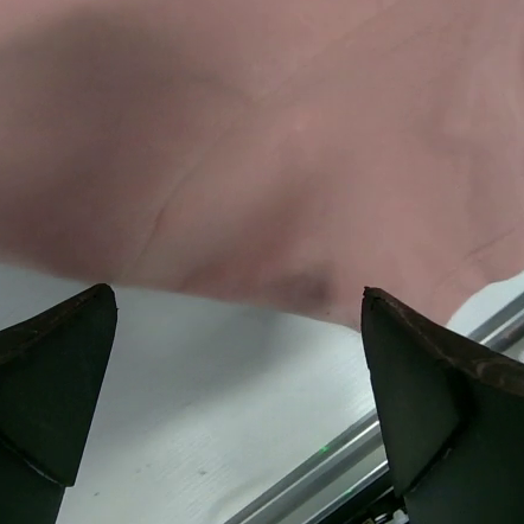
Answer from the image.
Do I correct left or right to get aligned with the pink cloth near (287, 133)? Confirmed: right.
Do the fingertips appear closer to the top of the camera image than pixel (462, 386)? Yes.
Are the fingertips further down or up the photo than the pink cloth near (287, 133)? In the photo, the fingertips appear further down.
